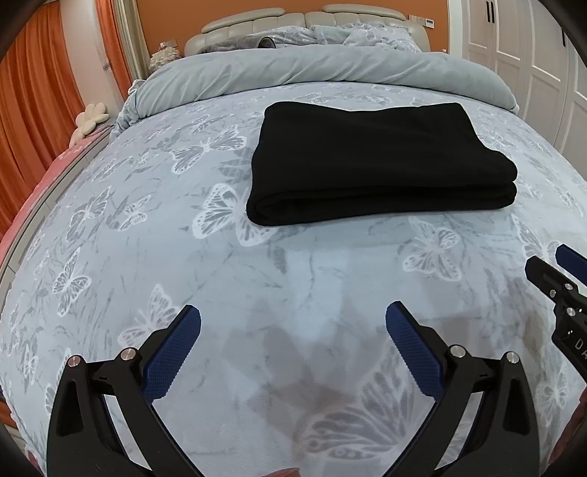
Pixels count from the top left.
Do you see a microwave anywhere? No.
the depth at the bed at (181, 256)? Tell me briefly. If something is missing from the image, reply "N/A". 20.4 cm, roughly.
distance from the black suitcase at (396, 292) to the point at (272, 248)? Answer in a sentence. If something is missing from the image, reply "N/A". N/A
